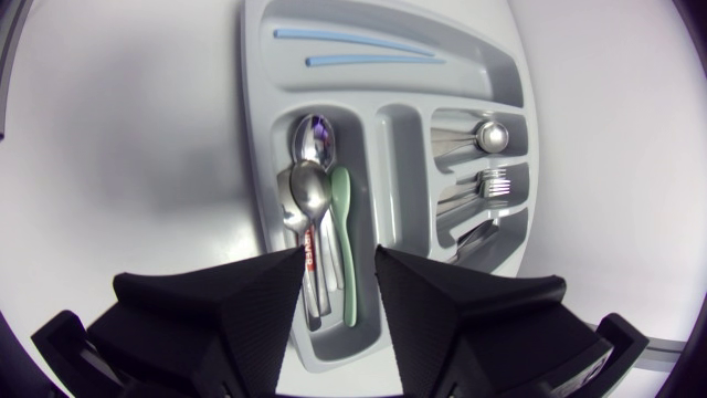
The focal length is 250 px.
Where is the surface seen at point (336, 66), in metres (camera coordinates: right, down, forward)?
(-0.006, -0.095, 0.184)

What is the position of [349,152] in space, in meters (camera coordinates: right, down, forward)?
(0.004, -0.023, 0.168)

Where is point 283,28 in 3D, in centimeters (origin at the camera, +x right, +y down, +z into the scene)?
(-4.5, -11.7, 15.6)

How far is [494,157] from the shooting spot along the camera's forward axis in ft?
0.89

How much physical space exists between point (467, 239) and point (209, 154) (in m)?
0.29

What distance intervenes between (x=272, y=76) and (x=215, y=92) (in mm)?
41

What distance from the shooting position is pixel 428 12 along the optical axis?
0.17 meters

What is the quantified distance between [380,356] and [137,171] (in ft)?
0.96

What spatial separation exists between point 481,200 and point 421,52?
0.20m

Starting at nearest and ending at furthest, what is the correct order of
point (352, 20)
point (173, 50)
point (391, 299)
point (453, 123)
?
point (391, 299), point (173, 50), point (352, 20), point (453, 123)

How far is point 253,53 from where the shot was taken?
0.399 feet

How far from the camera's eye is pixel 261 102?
127mm

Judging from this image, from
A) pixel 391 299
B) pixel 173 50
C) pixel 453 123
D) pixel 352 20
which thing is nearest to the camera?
pixel 391 299

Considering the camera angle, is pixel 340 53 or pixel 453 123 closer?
pixel 340 53

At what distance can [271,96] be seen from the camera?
12.9cm

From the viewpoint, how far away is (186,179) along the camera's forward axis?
13.6cm

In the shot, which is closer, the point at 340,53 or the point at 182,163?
the point at 182,163

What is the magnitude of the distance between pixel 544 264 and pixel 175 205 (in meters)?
0.83

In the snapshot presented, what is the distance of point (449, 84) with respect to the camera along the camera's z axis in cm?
26.2

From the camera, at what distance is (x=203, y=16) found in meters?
0.13

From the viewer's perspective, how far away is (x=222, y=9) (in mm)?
133

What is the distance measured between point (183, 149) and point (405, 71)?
0.21 m

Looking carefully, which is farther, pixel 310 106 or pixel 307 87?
pixel 307 87
